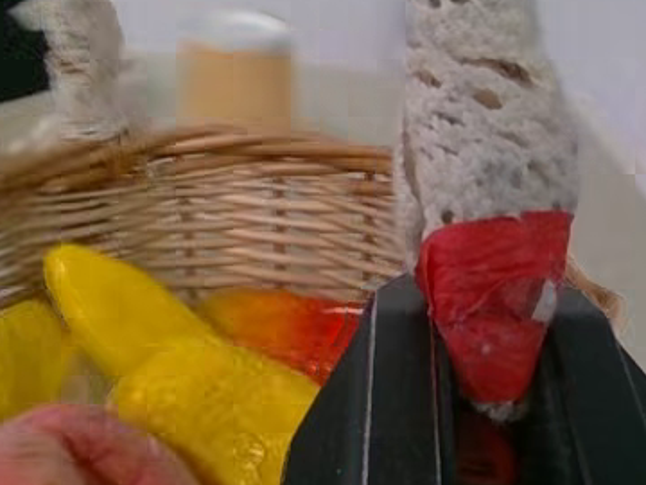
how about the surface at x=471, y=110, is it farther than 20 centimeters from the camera No.
